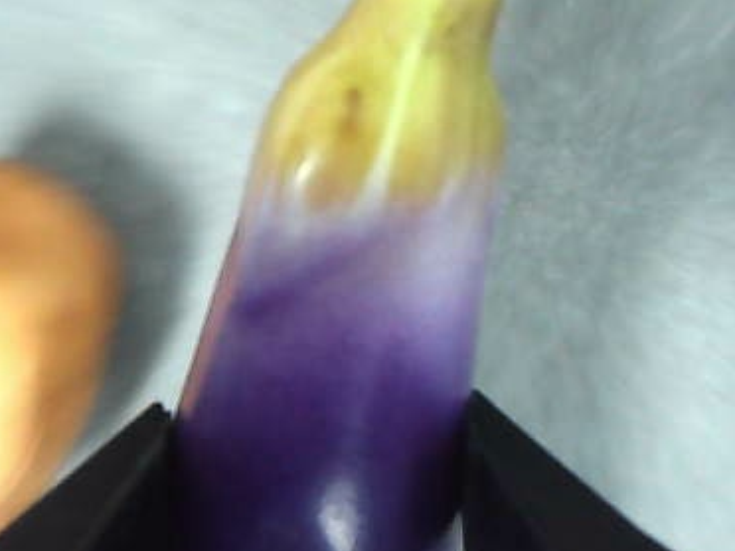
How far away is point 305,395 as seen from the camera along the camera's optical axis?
0.10m

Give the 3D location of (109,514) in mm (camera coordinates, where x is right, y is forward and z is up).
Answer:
(-26, 90, -24)

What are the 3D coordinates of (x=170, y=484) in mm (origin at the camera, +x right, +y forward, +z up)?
(-24, 108, -25)

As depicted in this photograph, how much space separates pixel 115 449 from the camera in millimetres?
105

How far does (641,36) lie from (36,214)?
12.2 centimetres

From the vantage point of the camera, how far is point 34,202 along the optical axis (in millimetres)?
176

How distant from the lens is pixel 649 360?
7.22 inches

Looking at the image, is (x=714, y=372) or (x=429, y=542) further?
(x=714, y=372)

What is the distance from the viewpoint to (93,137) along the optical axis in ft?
0.63

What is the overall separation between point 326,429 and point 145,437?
25mm

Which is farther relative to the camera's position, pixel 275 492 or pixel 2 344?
pixel 2 344

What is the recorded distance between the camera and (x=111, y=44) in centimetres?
18.6

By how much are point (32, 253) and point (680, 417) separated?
132 mm

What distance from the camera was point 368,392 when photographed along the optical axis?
0.10 m

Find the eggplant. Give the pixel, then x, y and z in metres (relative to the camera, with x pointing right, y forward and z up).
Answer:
(342, 393), at (-0.003, 0.097, -0.013)

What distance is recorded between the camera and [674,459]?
0.615 feet

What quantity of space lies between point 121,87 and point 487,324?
3.67 inches

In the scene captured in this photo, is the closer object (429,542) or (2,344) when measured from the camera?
(429,542)
